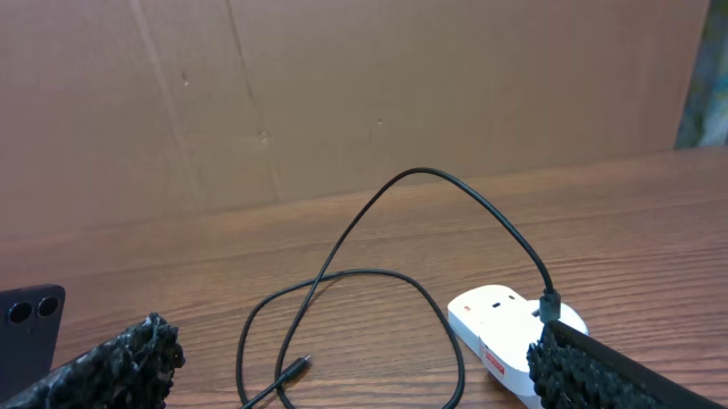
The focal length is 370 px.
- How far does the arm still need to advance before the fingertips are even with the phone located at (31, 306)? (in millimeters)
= 110
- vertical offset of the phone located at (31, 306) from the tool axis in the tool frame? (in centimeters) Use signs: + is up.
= -8.5
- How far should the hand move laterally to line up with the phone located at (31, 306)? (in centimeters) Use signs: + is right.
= -21.0
